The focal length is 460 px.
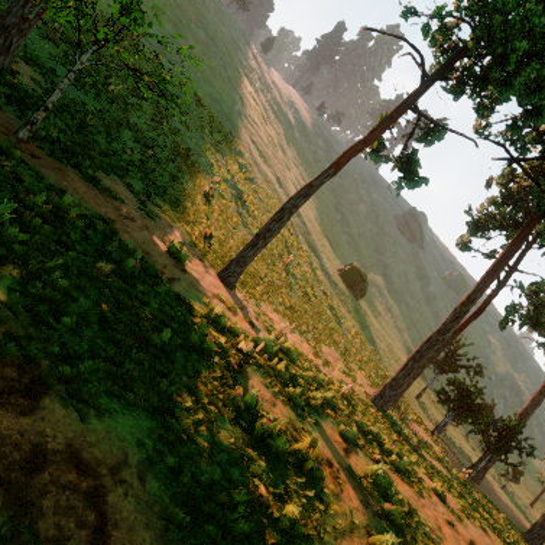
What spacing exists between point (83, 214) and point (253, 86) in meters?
68.7

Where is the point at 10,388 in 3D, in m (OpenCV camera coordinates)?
(-2.47, 1.12, 4.54)

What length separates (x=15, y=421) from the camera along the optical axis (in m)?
4.29

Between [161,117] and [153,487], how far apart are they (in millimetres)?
26563

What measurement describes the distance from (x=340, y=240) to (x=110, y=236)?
6399cm

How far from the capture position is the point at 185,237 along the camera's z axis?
19.0 meters

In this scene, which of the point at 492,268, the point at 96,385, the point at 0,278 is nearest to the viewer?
the point at 96,385

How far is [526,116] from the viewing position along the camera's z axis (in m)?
18.5

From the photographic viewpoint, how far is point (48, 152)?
12.6 m

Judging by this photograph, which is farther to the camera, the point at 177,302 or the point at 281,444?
the point at 177,302

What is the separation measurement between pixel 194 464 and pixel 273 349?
652 centimetres

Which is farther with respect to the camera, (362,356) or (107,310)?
(362,356)

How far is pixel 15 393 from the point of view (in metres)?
4.52

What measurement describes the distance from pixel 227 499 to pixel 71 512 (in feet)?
6.36

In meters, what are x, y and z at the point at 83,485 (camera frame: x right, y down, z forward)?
(-1.75, 2.00, 4.31)

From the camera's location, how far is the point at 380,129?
18.7 meters

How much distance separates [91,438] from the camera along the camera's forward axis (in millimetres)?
4773

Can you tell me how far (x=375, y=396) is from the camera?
21948mm

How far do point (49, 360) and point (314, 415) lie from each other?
6.92 m

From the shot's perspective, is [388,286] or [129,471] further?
[388,286]

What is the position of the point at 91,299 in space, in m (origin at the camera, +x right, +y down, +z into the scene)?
(-2.71, 0.45, 7.23)

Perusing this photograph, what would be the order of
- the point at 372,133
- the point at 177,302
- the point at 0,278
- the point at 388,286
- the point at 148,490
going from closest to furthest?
the point at 148,490
the point at 0,278
the point at 177,302
the point at 372,133
the point at 388,286

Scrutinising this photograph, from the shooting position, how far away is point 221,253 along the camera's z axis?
72.0 feet
